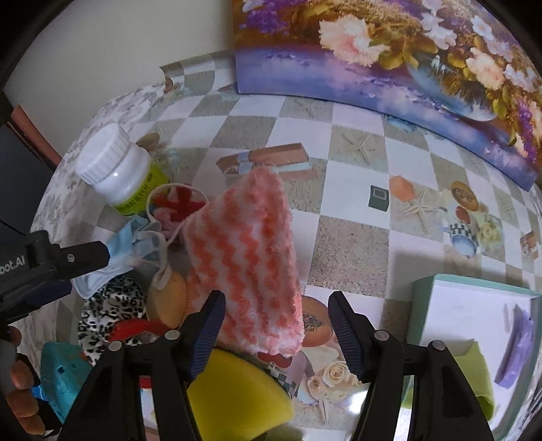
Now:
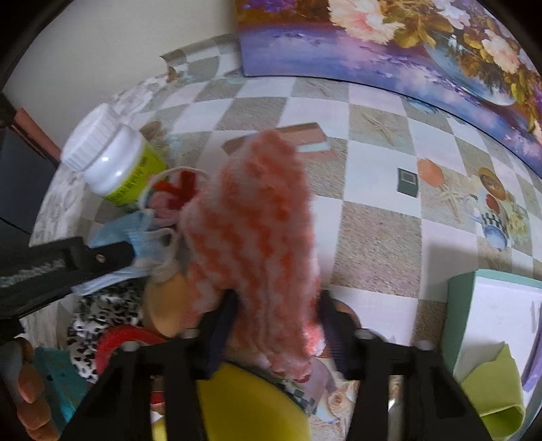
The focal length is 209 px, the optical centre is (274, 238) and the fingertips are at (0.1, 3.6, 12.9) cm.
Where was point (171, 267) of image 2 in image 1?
[173, 270]
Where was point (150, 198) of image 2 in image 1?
[154, 211]
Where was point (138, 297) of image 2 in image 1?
[141, 295]
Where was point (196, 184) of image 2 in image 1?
[194, 200]
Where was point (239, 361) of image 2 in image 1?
[231, 351]
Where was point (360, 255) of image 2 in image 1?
[333, 261]
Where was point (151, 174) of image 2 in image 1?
[155, 188]
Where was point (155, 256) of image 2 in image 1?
[158, 261]
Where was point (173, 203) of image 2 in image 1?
[176, 216]
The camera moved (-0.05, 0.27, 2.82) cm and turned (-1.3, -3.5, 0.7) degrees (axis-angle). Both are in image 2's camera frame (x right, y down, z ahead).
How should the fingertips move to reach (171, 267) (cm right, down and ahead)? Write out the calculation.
Match in image 1: (173, 270)
Lens distortion: small
Without the rotation = (173, 270) rotated by (1.3, 3.5, -0.7) degrees = (189, 265)
Parallax in x = 189 - 171 = 18 px
Pixels from centre = 189 - 274 = -85 px
Depth = (focal length × move right - pixels from centre × move ahead) / parallax = (209 × (-0.05) - (-85) × 2.82) / 18 = (-10.45 - (-239.7)) / 18 = 229.25 / 18 = 12.7 cm
Right of the camera ≈ -6.9 cm
Down from the camera ≈ 1.9 cm
From the fingertips = (right, down, depth) - fingertips = (-6.9, 1.9, 12.7) - (0.1, 3.6, 12.9) = (-7.0, -1.7, -0.2) cm
Would closing now pinch that exact spot? no
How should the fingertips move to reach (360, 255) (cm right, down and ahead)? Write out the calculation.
Match in image 1: (333, 261)
Lens distortion: too large to triangulate
Depth ≈ 12.9 cm
Right of the camera ≈ 5.7 cm
Down from the camera ≈ 1.1 cm
From the fingertips = (right, down, depth) - fingertips = (5.7, 1.1, 12.9) - (0.1, 3.6, 12.9) = (5.6, -2.5, 0.0) cm
Would closing now pinch that exact spot? no
